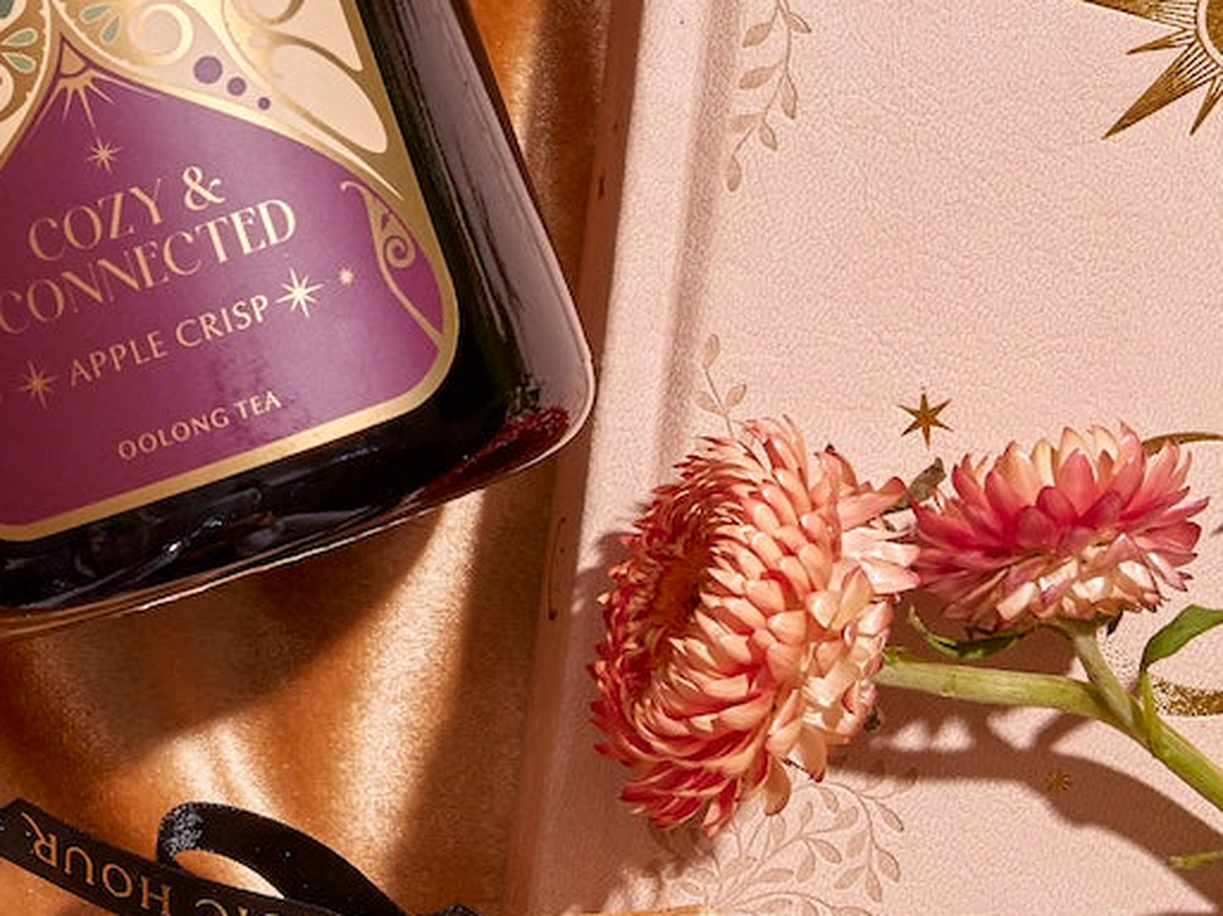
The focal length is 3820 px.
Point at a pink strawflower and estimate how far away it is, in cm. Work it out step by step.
Position in the image: (745, 623)
Edges: (661, 824), (821, 449)
Apparent size = √((821 − 661)² + (824 − 449)²) = 408 px
True size ≈ 4.2 cm
Distance from the camera = focal length × true size ÷ apparent size = 3820 × 4.2 ÷ 408 = 39.3 cm
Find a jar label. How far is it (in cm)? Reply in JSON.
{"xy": [77, 46], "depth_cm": 38.6}
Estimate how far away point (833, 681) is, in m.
0.393
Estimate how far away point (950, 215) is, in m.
0.434
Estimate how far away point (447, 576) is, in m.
0.454
